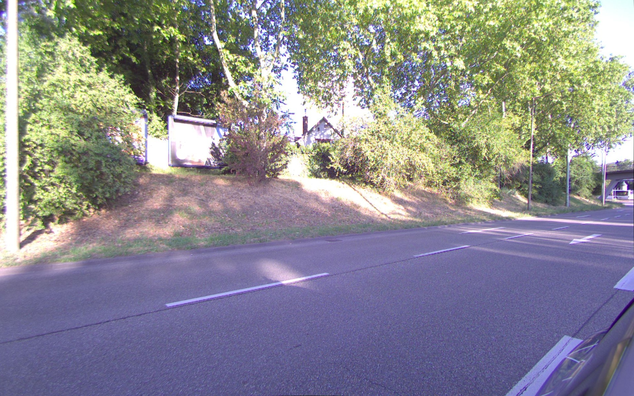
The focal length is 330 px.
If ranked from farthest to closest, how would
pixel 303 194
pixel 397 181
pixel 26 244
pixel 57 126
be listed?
1. pixel 397 181
2. pixel 303 194
3. pixel 57 126
4. pixel 26 244

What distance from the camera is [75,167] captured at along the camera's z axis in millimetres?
8820

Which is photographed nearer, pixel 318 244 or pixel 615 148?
pixel 318 244

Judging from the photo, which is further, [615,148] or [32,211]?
[615,148]

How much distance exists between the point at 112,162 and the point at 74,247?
3.06 m

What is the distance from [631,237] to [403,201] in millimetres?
10723

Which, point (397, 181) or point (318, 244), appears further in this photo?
point (397, 181)

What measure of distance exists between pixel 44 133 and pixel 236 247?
541 cm

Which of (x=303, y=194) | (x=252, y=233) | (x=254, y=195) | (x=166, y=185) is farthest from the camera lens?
(x=303, y=194)

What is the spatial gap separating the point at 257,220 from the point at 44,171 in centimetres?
663

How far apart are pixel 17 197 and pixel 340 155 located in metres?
16.7

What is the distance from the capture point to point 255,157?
51.3ft

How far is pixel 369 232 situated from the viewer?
1286cm

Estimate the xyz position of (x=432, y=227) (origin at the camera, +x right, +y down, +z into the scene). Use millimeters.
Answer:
(5756, 1527, 15809)

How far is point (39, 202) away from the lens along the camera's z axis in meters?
8.24

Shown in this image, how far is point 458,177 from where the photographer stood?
85.5 ft

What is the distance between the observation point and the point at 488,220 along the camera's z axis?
65.8 feet

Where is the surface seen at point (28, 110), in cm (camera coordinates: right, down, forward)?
(-729, -207, 840)

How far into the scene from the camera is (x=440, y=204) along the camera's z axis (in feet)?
76.0

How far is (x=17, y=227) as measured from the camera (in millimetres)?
8610

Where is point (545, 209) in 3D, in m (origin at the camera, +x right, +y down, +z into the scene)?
(21.28, 1.33, 29.99)

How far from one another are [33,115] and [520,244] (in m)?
14.0

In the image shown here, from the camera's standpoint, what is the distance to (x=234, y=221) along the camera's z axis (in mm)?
12393
